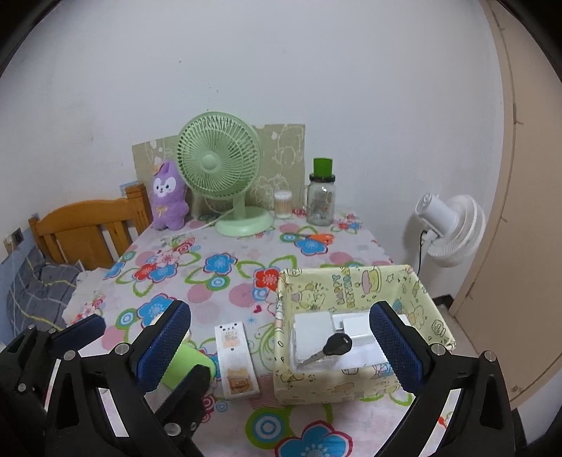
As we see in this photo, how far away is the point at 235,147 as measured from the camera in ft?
1.376

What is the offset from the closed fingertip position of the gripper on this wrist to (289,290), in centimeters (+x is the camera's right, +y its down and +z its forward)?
(1.3, 3.0, 16.0)

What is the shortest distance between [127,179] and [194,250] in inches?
17.38

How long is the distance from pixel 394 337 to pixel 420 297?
21.2 cm

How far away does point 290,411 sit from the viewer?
0.202 m

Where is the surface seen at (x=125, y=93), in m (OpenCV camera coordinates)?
(-0.529, -0.510, 0.472)

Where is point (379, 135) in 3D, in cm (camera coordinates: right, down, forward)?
(34.2, -36.0, 61.8)

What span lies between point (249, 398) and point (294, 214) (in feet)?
1.831

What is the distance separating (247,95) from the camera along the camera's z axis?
54.4 cm

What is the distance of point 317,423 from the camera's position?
7.26 inches

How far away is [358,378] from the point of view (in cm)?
15.3

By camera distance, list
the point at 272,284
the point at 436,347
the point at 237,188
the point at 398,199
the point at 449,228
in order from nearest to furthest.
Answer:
the point at 436,347, the point at 272,284, the point at 237,188, the point at 449,228, the point at 398,199

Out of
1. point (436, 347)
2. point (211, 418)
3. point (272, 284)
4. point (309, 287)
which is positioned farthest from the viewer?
point (272, 284)

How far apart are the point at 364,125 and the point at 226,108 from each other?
1.469ft

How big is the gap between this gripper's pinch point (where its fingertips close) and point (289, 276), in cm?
15.7

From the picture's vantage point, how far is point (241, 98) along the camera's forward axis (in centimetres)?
54.7

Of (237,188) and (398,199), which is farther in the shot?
(398,199)

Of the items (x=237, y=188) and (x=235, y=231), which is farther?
(x=235, y=231)

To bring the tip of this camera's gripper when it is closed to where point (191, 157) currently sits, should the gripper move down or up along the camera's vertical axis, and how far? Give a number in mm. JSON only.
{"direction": "up", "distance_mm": 225}

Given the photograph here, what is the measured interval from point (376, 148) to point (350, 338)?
634 mm

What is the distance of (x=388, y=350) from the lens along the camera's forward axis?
82 millimetres

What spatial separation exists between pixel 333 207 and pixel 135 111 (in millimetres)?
732

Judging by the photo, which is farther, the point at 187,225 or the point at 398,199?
the point at 398,199

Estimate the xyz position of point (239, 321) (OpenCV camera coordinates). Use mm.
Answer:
(-64, 130, 332)

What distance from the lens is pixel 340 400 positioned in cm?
19.7

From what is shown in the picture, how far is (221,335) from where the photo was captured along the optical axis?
0.934 ft

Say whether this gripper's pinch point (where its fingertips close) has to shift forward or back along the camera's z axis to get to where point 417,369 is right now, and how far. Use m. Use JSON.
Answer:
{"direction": "back", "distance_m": 0.073}
